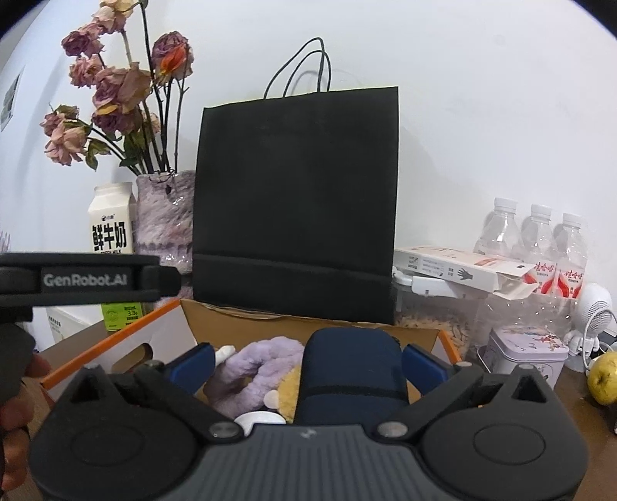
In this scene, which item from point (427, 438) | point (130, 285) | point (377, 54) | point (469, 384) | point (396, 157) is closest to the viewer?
point (427, 438)

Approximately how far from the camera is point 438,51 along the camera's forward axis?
11.56 inches

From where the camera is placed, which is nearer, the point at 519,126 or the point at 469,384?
the point at 469,384

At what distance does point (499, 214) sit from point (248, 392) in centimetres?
36.7

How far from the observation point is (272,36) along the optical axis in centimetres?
35.2

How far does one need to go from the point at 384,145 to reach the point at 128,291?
0.828 feet

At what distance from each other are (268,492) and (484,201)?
1.380ft

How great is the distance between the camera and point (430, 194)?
1.190ft

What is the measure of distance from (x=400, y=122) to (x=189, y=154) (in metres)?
0.358

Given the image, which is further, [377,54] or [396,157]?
[377,54]

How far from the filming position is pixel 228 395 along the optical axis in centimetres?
23.0

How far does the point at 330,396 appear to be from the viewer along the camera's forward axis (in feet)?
0.505

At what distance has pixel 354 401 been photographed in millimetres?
150

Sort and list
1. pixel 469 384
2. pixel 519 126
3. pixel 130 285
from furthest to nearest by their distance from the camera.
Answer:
pixel 519 126 → pixel 130 285 → pixel 469 384

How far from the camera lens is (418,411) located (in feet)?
0.205

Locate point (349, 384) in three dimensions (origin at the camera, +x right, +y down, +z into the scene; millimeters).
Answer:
(24, 63, 161)

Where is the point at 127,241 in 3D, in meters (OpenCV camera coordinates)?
(-0.272, -0.056, 0.365)

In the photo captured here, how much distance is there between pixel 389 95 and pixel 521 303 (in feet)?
1.019

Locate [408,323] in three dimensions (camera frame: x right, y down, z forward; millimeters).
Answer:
(111, 50, 308)

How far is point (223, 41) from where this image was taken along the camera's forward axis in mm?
374

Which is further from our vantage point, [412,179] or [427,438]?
[412,179]

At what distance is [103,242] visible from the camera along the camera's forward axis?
0.348 meters

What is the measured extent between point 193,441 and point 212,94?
52.6 cm
